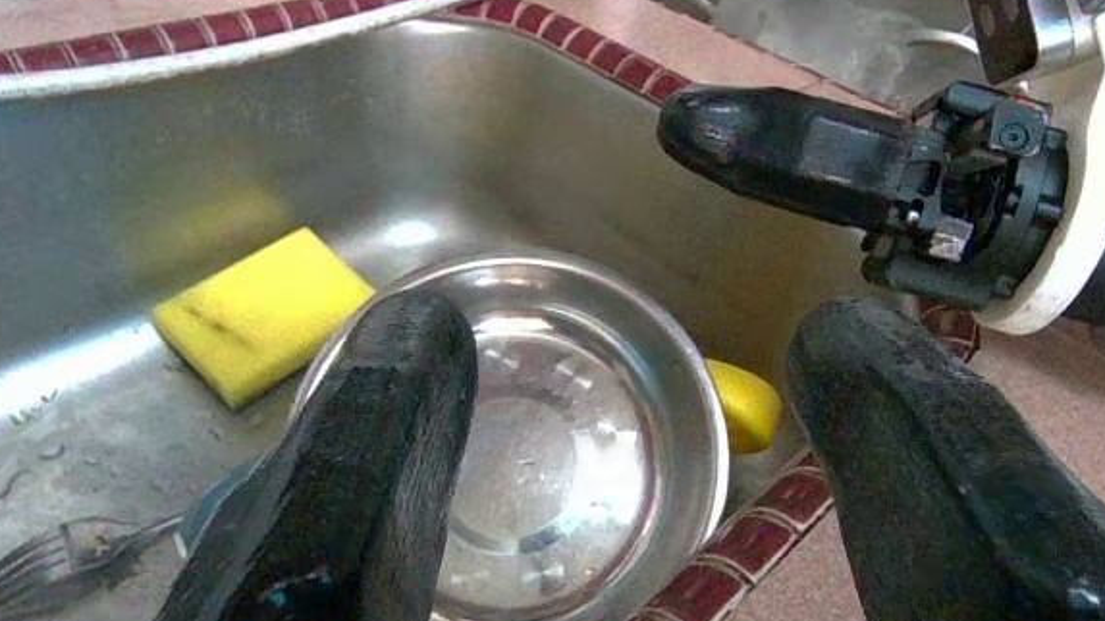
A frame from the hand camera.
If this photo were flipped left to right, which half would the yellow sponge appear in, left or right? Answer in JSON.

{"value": "right"}

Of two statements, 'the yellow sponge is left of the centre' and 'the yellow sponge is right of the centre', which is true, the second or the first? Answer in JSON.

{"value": "the first"}

